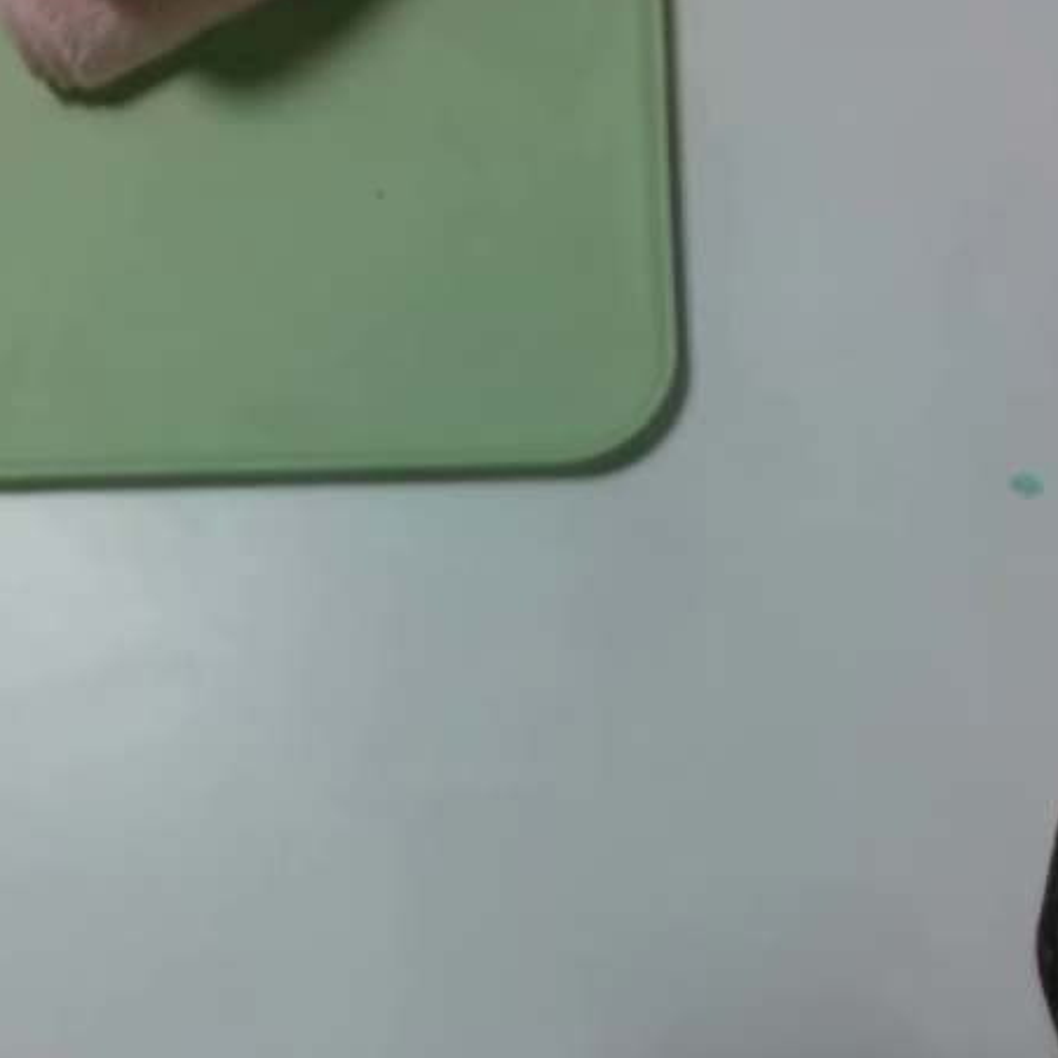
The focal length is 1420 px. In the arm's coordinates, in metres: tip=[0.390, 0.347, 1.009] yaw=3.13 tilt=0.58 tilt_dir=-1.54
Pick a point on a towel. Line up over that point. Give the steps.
Towel: at (113, 17)
Going straight down, the gripper lands at: (460, 826)
Offset right in the image: about -0.096 m
Offset up in the image: about 0.232 m
Image right, in the arm's axes = (cos(yaw), sin(yaw)) = (cos(3.13), sin(3.13)) = (-1.000, 0.012)
Image up, in the arm's axes = (-sin(yaw), cos(yaw)) = (-0.012, -1.000)
Move = offset right * image right + offset up * image up = -0.096 * (-1.000, 0.012) + 0.232 * (-0.012, -1.000) = (0.093, -0.233) m
Target = tip + move = (0.390, 0.347) + (0.093, -0.233) = (0.483, 0.114) m
Distance to move = sqrt(0.093^2 + (-0.233)^2) = 0.251 m
Lined up before moving (within 0.02 m)? 0.251 >= 0.02, so no
